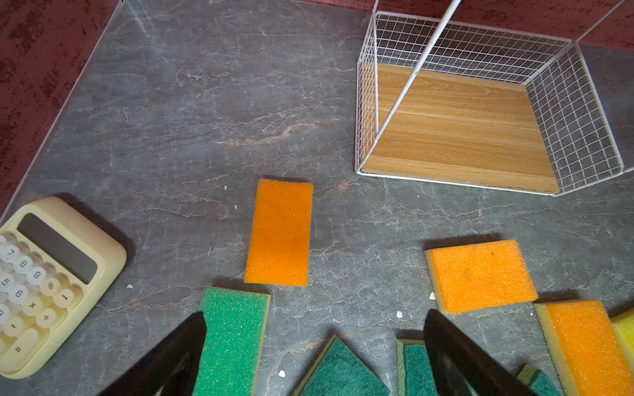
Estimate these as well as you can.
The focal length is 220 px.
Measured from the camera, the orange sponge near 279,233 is 10.4in away.
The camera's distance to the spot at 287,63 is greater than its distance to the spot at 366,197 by 2.6in.
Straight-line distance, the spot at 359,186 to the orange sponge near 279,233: 5.0in.
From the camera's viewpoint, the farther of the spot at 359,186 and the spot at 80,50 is the spot at 80,50.
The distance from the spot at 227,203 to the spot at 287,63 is 9.5in.
